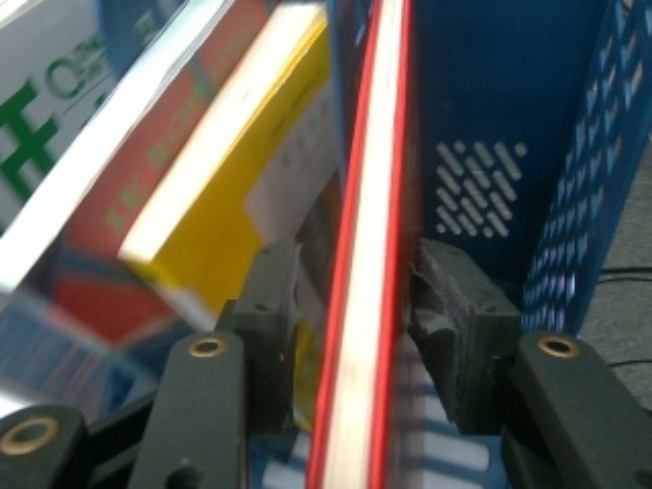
Quick check: how far is the point at (80, 404) from the point at (125, 109)? (in centimetres) A rough figure will do. 16 cm.
Quick one: depth of the point at (125, 109)? (in centimetres) A rough figure will do. 14 cm.
What's the depth of the point at (80, 404) in this frame? (in centimetres) A rough figure will do. 22 cm.
camera to the point at (316, 53) longer than camera to the point at (424, 62)? Yes or no? No.
Which object has the greater depth, the point at (257, 184) or the point at (510, 139)? The point at (510, 139).
From the camera, how far is the point at (646, 29)? (in centimetres) A rough figure will do. 12 cm.
Give the 3D distance separating the point at (257, 184) and the point at (424, 62). (in centimetres) A rough figure will do. 11 cm.
What's the as-the-crow-flies distance from the point at (316, 53) to the point at (646, 29)? (in centimetres) A rough figure will do. 11 cm.
